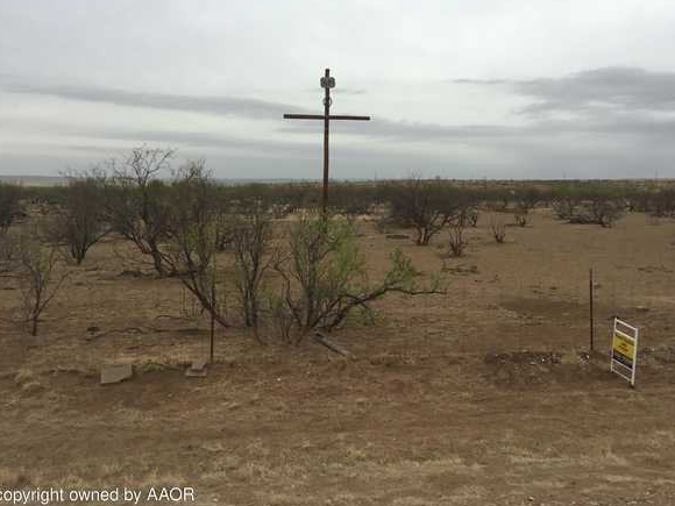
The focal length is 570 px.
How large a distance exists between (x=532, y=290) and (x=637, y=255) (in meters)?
8.60

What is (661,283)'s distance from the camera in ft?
45.1

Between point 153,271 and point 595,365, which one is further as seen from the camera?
point 153,271

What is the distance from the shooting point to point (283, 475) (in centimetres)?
468

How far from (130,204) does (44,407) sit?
411 inches

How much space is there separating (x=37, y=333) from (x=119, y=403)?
3.69m

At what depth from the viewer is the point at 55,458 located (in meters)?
5.05

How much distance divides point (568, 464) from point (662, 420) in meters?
1.65

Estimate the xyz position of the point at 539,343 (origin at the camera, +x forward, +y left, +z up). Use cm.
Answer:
(843, -301, -135)

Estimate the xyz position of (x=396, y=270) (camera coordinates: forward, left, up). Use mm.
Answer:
(8313, -862, -256)

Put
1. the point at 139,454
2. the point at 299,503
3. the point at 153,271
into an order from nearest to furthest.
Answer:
1. the point at 299,503
2. the point at 139,454
3. the point at 153,271

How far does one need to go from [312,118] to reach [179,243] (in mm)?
3709

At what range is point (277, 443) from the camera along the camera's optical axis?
17.4ft

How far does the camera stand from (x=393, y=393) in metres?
6.53

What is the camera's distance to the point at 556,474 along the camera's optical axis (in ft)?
15.3

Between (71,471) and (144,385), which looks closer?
(71,471)

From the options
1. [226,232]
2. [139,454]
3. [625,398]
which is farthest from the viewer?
[226,232]

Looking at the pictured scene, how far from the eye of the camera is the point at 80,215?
1855 cm

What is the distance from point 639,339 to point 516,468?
16.4ft

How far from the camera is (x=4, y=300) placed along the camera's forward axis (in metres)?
11.8

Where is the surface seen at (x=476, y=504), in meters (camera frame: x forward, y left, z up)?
(4.21, -1.03, -1.86)

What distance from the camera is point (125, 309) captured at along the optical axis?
11063 mm

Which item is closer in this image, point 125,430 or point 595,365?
point 125,430
